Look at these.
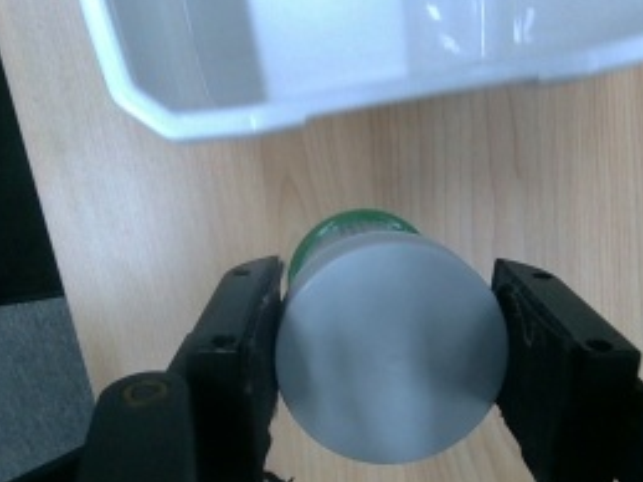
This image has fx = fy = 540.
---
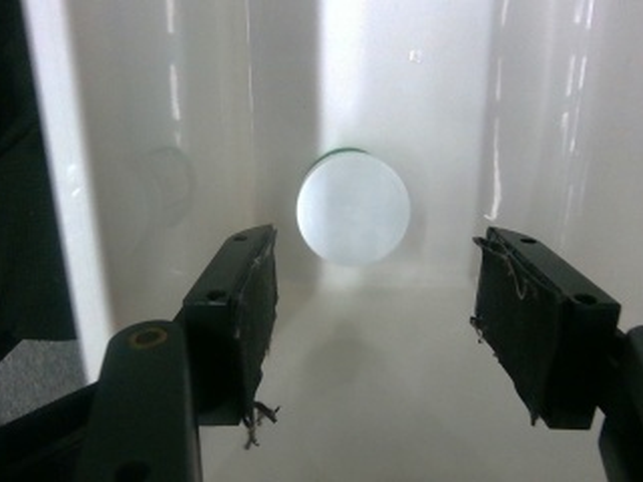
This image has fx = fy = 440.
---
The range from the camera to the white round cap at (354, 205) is 15.0 centimetres.
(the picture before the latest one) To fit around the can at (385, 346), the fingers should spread 3.8 centimetres.
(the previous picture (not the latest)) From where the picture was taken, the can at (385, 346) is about 8.9 centimetres away.
